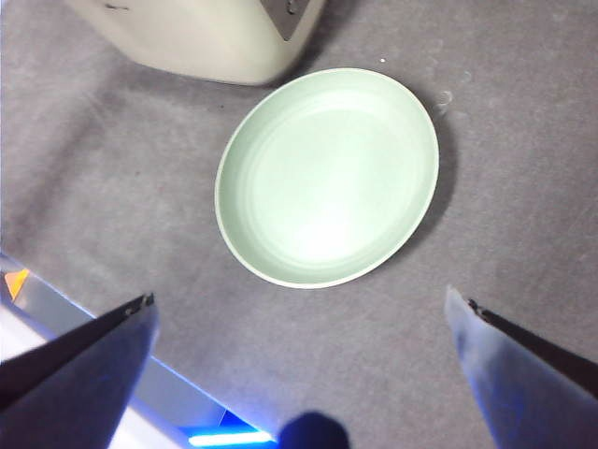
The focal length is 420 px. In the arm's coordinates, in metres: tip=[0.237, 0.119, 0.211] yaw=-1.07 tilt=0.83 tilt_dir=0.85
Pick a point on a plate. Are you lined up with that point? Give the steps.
Plate: at (327, 179)
Spot straight below the gripper: (399, 360)
Error right in the picture ≈ -0.048 m
Error up in the picture ≈ 0.150 m
Picture right, in the arm's axes = (cos(yaw), sin(yaw)) = (cos(-1.07), sin(-1.07)) = (0.480, -0.877)
Picture up, in the arm's axes = (-sin(yaw), cos(yaw)) = (0.877, 0.480)
Move = error right * picture right + error up * picture up = -0.048 * (0.480, -0.877) + 0.150 * (0.877, 0.480) = (0.109, 0.114) m
New position = tip + move = (0.237, 0.119) + (0.109, 0.114) = (0.346, 0.233) m
Distance to move = sqrt(0.109^2 + 0.114^2) = 0.158 m
Lined up (within 0.02 m)? 0.158 >= 0.02, so no
